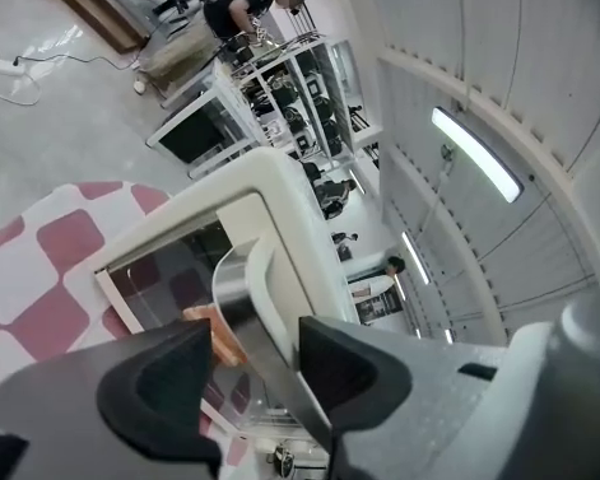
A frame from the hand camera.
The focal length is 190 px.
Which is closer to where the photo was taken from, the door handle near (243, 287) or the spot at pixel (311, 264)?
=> The door handle near (243, 287)
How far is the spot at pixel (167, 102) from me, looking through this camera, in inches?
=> 52.6 in
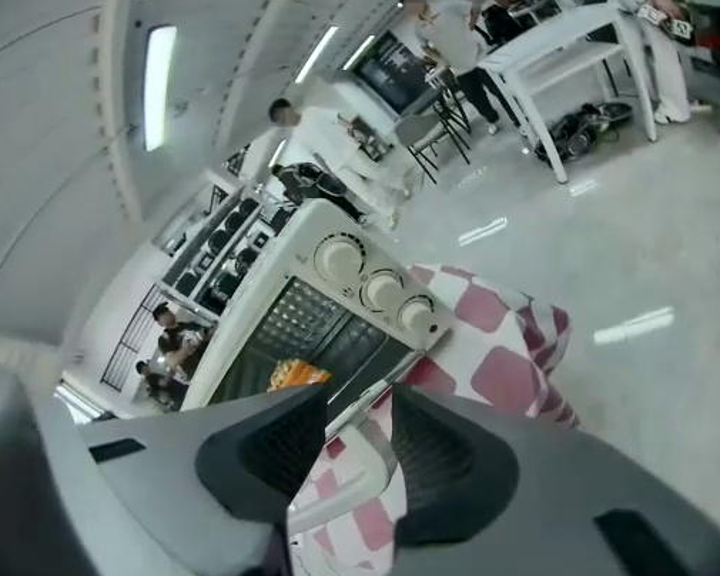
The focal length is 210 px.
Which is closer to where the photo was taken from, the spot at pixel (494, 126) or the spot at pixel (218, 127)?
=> The spot at pixel (494, 126)
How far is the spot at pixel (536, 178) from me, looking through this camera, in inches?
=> 43.6 in
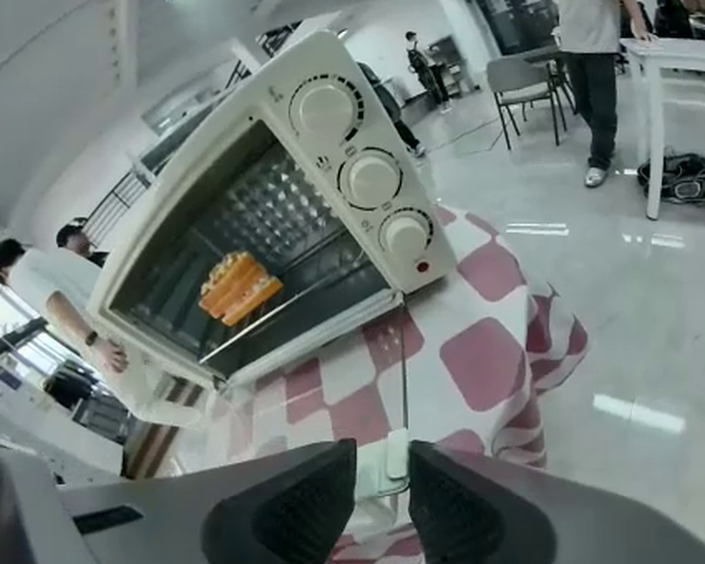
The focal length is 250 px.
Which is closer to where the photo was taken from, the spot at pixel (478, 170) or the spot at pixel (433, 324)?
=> The spot at pixel (433, 324)
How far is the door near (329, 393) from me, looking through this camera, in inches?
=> 10.7 in
